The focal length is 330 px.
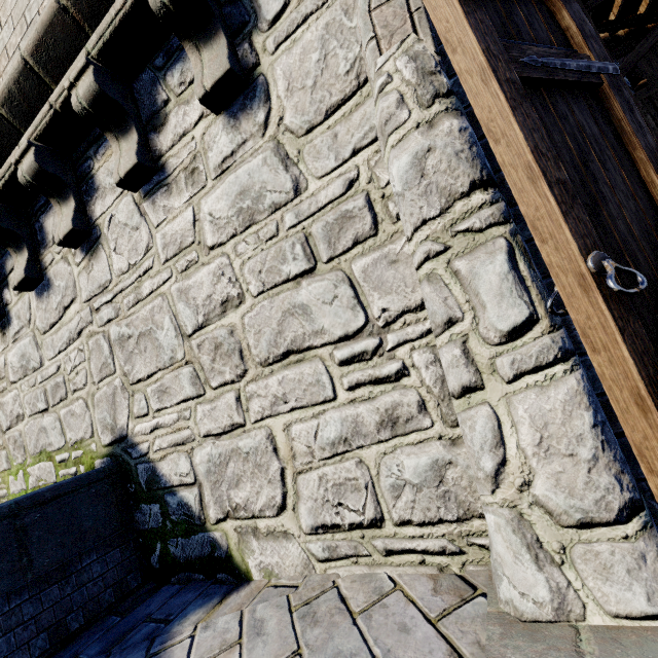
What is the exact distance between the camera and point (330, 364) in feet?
6.40

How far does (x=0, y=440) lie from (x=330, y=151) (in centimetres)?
523

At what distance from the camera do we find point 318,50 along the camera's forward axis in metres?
1.92

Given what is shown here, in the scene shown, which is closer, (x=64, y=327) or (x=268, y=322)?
(x=268, y=322)

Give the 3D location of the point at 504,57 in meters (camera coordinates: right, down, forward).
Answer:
(0.57, -0.89, 1.07)

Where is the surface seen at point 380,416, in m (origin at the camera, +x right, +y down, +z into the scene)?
(0.29, 0.49, 1.82)

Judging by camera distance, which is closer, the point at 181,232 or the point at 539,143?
the point at 539,143

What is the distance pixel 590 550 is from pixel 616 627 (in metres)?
0.22

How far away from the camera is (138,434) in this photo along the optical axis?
282 cm

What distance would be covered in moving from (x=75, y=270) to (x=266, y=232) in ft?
7.57

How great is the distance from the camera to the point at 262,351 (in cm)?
218

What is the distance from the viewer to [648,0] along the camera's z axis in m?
5.75

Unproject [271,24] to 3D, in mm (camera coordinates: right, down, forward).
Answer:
(-358, -1911, 2062)

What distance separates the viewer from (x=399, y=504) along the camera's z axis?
179 centimetres

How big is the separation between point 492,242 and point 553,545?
3.86ft

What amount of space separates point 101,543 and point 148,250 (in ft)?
7.90

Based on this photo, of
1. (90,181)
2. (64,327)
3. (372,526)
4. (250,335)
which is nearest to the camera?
(372,526)

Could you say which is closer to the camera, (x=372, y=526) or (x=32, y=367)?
(x=372, y=526)

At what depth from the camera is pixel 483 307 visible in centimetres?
132

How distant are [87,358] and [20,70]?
8.07 ft

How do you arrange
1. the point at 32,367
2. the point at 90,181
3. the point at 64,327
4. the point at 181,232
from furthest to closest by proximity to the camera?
the point at 32,367
the point at 64,327
the point at 90,181
the point at 181,232

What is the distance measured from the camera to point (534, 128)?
1024 mm

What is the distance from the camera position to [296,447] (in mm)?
2078
